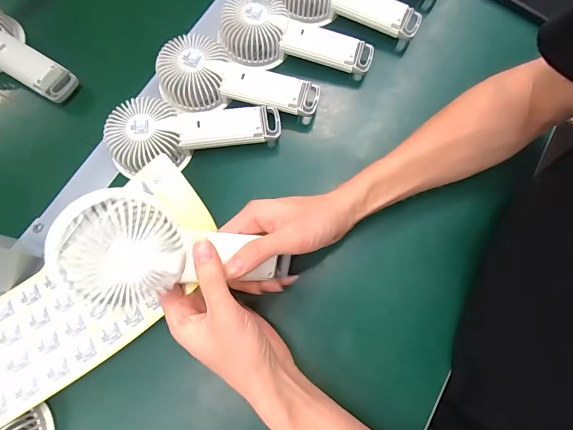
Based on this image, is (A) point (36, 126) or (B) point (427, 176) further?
(A) point (36, 126)

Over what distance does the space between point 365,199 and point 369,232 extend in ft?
0.19

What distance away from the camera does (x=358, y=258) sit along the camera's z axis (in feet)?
1.18

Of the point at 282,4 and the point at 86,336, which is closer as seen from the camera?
the point at 86,336

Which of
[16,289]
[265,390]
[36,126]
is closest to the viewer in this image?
[265,390]

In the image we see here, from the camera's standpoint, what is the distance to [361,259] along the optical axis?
35.9 centimetres

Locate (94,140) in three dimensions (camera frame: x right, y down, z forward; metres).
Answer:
(-0.238, -0.092, 0.427)

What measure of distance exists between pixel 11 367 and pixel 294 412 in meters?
0.24

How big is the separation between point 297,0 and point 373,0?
3.50 inches

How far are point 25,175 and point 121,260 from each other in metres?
0.27

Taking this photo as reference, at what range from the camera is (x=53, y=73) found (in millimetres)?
382

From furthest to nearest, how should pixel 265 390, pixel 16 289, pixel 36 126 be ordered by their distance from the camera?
pixel 36 126 > pixel 16 289 > pixel 265 390

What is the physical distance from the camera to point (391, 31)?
0.41 meters

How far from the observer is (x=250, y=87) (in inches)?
14.54

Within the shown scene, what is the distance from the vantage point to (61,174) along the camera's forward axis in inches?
16.36

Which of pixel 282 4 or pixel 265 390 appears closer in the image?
pixel 265 390

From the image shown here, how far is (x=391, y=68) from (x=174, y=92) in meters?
0.26

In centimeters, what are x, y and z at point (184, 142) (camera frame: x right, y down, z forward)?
(-10.4, -7.4, 35.2)

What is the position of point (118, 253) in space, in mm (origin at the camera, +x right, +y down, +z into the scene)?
(-111, 26, 228)

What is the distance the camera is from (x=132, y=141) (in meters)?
0.34

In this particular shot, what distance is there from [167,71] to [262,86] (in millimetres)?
101

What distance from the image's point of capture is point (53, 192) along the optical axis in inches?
16.35

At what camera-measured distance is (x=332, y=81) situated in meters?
0.41
